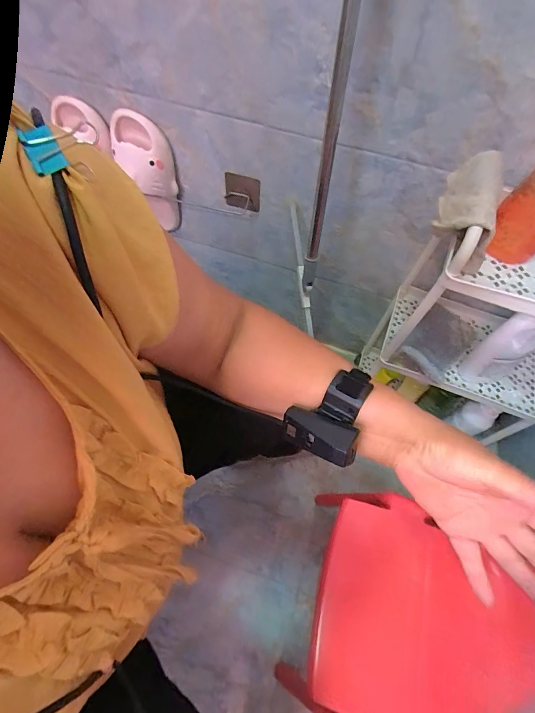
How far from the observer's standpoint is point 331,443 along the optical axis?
299mm

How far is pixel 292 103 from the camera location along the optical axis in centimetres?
54.7

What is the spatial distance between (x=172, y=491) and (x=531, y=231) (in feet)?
1.80

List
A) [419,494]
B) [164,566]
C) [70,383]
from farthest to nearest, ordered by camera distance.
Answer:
[419,494] > [164,566] > [70,383]

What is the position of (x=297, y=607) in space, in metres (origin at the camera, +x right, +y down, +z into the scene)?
(0.061, 0.504, 0.710)

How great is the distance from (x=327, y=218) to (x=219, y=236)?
0.26m

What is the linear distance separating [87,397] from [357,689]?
55.2 centimetres

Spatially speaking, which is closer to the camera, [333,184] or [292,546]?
[333,184]

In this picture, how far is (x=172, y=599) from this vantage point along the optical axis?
0.70m

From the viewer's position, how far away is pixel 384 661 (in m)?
0.50

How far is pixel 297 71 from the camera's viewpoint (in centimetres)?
52.2

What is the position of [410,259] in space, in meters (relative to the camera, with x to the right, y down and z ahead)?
(0.281, -0.191, 0.696)

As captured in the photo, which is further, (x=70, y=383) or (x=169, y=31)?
(x=169, y=31)

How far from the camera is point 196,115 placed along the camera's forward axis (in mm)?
639

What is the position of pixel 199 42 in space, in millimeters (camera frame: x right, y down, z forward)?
(-110, -505, 568)

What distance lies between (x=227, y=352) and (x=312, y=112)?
16.95 inches

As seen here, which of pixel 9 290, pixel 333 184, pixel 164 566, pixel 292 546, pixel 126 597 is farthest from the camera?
pixel 292 546

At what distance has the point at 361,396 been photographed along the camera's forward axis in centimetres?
32.8

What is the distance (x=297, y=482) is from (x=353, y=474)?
0.453ft

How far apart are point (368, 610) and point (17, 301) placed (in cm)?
60.6

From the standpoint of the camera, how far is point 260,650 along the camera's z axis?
68.7cm

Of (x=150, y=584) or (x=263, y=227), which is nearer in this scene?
(x=150, y=584)

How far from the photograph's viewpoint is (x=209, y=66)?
0.58 meters
